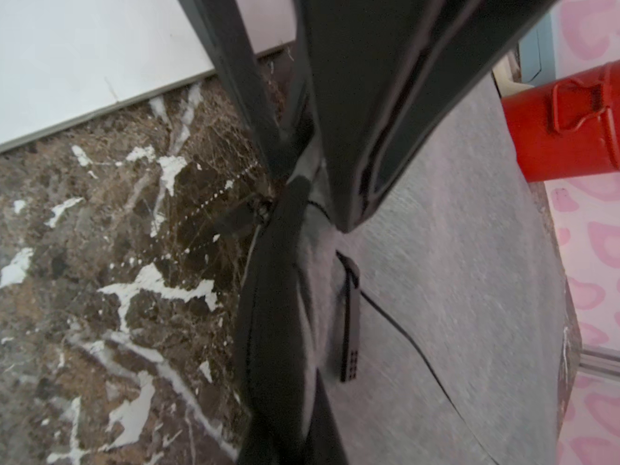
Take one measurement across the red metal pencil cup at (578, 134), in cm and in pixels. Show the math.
Physical size ≈ 8.4 cm
Edges: (570, 77), (585, 174)
Apparent size = √((585 − 570)² + (174 − 77)²) = 98 px
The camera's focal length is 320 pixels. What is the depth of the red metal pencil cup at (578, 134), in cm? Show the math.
Depth = focal length × physical size ÷ apparent size = 320 × 8.4 ÷ 98 = 27.4 cm
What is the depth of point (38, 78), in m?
0.11
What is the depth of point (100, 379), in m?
0.13
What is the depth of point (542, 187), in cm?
43.5
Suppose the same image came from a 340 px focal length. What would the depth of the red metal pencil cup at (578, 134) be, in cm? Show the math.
Depth = focal length × physical size ÷ apparent size = 340 × 8.4 ÷ 98 = 29.1 cm
